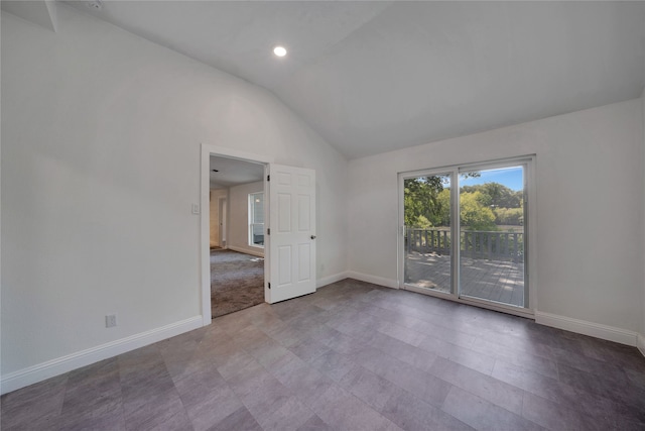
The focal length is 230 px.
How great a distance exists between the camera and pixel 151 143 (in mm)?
2332

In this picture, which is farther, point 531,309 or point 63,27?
point 531,309

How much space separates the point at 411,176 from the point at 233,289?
356 centimetres

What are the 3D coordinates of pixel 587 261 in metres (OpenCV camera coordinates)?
(2.78, 0.49, 2.42)

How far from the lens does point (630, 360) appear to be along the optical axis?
1.98 m

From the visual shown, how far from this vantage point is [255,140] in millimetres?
3164

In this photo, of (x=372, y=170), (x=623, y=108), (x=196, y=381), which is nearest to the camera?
(x=196, y=381)

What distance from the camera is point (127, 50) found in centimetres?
222

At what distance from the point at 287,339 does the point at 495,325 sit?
234cm

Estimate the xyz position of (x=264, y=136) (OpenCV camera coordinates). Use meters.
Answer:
(-0.82, -1.12, 3.27)

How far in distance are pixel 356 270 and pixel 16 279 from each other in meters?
4.08

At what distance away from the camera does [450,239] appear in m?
3.43

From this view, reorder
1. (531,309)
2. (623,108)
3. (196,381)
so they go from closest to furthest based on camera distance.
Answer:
(196,381) < (623,108) < (531,309)

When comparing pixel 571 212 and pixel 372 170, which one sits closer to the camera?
pixel 571 212

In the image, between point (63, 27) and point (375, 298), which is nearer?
point (63, 27)

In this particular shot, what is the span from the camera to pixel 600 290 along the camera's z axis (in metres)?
2.36

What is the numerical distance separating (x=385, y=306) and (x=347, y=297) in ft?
1.97

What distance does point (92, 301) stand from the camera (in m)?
2.02

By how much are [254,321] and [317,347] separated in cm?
94

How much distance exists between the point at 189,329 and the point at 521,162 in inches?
173

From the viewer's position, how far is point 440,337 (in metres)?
2.38

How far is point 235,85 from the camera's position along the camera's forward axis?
2965 mm

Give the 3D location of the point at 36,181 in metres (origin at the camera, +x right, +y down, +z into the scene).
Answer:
(-2.24, -0.27, 1.80)
